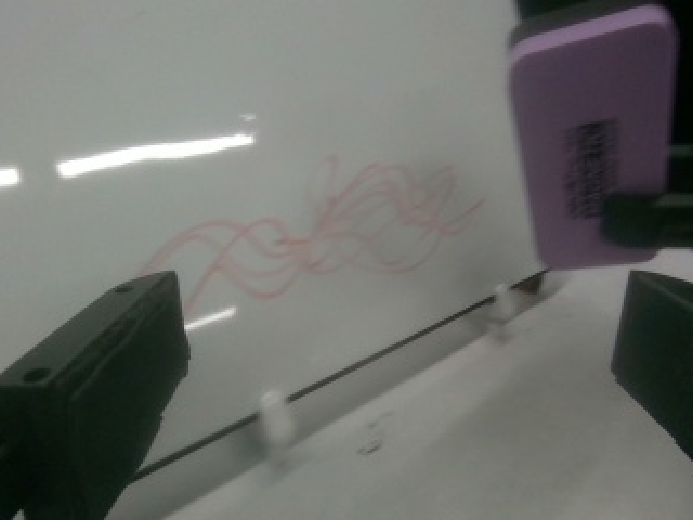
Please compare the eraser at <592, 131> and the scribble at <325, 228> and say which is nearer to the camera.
the eraser
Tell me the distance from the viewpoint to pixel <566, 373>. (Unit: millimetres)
approximately 291 mm
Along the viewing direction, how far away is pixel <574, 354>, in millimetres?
approximately 308 mm
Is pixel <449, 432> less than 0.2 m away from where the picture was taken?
no
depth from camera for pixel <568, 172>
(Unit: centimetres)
approximately 18.0 cm
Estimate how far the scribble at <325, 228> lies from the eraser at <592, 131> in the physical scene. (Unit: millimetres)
approximately 121 mm
